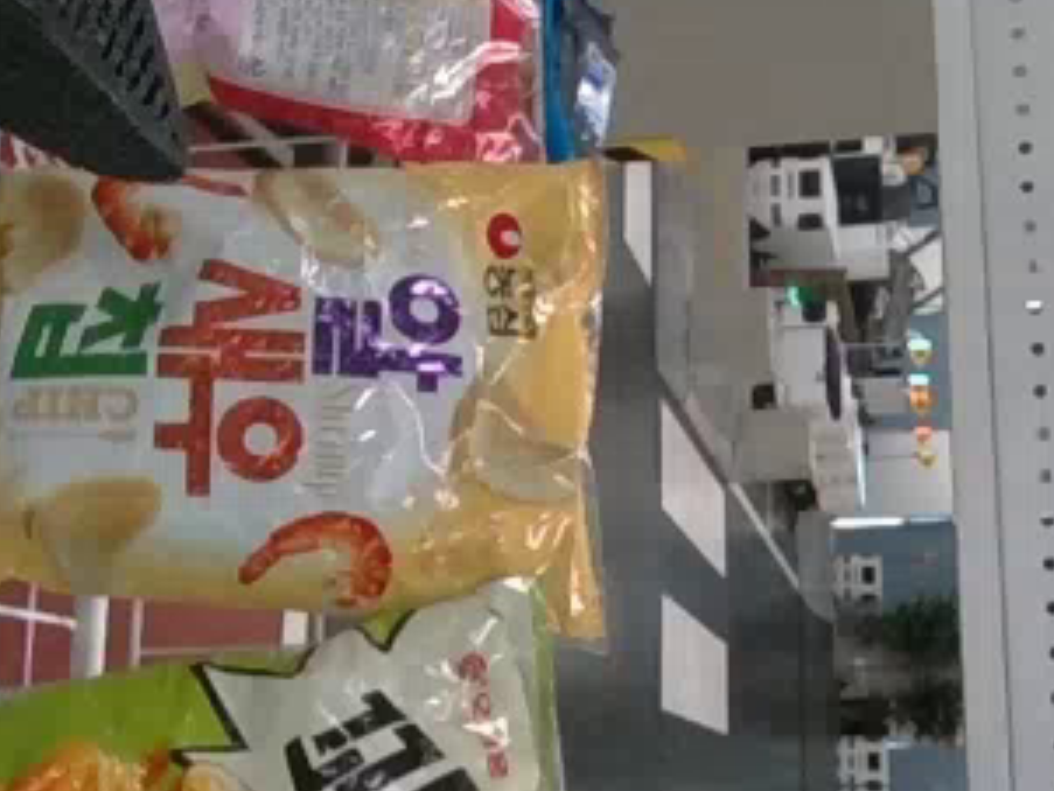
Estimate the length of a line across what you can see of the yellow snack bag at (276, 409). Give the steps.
Real size ≈ 15.3 cm
Endpoints: (270, 608), (284, 174)
Apparent size = √((284 - 270)² + (608 - 174)²) = 434 px
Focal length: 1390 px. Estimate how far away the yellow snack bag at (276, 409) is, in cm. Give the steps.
Distance = focal length × real size / apparent size = 1390 × 15.3 / 434 = 49.0 cm
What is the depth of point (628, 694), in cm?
544.2
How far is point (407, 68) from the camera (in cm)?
53.2
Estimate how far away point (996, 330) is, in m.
0.511
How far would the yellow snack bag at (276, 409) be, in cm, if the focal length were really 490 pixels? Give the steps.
Distance = focal length × real size / apparent size = 490 × 15.3 / 434 = 17.3 cm
